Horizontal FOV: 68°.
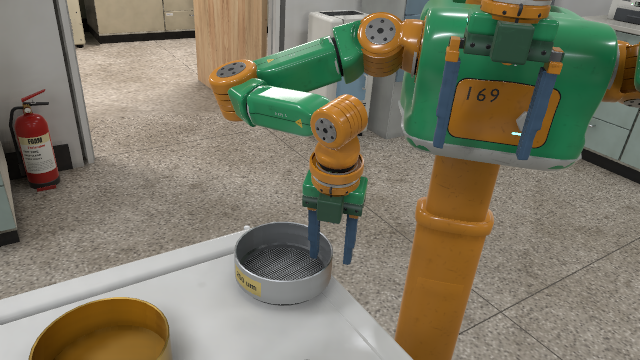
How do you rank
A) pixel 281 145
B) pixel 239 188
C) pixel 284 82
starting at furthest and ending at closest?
pixel 281 145, pixel 239 188, pixel 284 82

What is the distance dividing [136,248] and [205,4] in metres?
2.361

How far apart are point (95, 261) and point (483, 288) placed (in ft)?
5.464

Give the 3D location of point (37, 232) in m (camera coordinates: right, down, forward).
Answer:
(-1.296, 0.241, 2.197)

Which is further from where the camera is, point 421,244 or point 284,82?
point 421,244

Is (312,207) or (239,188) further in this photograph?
(239,188)

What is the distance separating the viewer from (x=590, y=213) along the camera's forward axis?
8.778 ft

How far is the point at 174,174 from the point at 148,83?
5.637 feet

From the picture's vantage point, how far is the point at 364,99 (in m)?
3.248

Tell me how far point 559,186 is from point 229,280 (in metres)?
2.729

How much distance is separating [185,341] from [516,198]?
2516 millimetres

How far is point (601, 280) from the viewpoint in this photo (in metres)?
2.157

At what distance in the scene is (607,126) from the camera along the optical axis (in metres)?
3.051

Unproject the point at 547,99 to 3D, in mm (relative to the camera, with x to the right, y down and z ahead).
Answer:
(234, -83, 492)

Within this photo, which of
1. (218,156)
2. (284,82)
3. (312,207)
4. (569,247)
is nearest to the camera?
(312,207)

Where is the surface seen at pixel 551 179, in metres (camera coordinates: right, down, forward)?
(1.458, -0.003, 3.016)

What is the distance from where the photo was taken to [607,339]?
1.842m

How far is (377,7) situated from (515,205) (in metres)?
1.549

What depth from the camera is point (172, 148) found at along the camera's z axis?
3052 mm

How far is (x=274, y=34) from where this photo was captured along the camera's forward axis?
3.099m

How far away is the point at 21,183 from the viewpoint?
2562mm

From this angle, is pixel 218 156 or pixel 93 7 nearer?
pixel 218 156

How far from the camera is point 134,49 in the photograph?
5072mm
